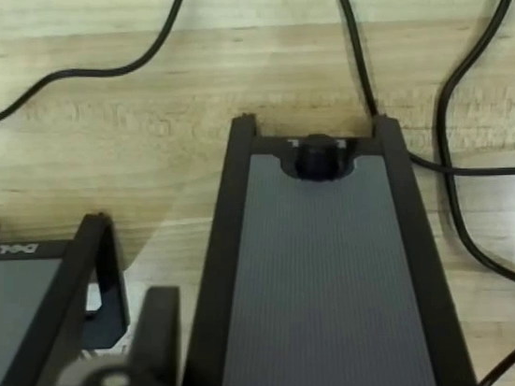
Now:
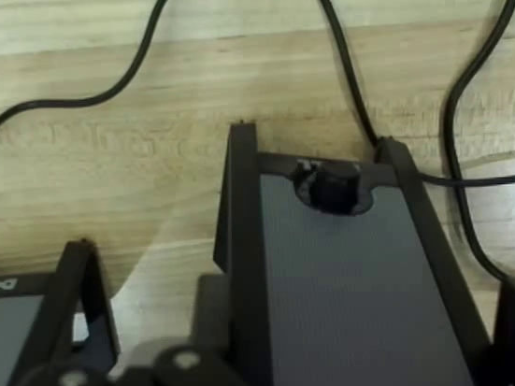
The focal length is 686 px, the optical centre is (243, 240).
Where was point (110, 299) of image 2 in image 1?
[123, 271]
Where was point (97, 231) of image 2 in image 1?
[114, 205]
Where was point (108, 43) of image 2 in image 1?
[132, 29]
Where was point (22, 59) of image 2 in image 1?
[52, 41]
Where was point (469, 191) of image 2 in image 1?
[459, 179]
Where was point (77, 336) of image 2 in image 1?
[89, 306]
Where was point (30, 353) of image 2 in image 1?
[47, 307]
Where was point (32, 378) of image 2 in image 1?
on the gripper
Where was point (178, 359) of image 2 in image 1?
on the gripper
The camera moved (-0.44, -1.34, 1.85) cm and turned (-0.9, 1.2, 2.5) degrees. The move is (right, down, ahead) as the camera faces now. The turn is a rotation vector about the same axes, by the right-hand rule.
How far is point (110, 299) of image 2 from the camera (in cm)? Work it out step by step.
Match in image 1: (123, 271)
Lens distortion: small
Corrected for the turn = (123, 271) rotated by (0.9, -1.2, -2.5) degrees = (109, 266)
Shift in y = 266 − 299 = -33 px
Pixels from centre = 266 − 240 = 26 px
Depth = (focal length × move down − pixels from centre × move ahead) / shift = (686 × (-1.34) − 26 × 1.85) / (-33) = (-919.24 − 48.1) / (-33) = -967.34 / (-33) = 29.3 cm
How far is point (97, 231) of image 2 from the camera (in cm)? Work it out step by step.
Match in image 1: (114, 205)
Lens distortion: small
Corrected for the turn = (114, 205) rotated by (0.9, -1.2, -2.5) degrees = (97, 200)
Shift in y = 200 − 231 = -31 px
Pixels from centre = 200 − 240 = -40 px
Depth = (focal length × move down − pixels from centre × move ahead) / shift = (686 × (-1.34) − (-40) × 1.85) / (-31) = (-919.24 − (-74)) / (-31) = -845.24 / (-31) = 27.3 cm
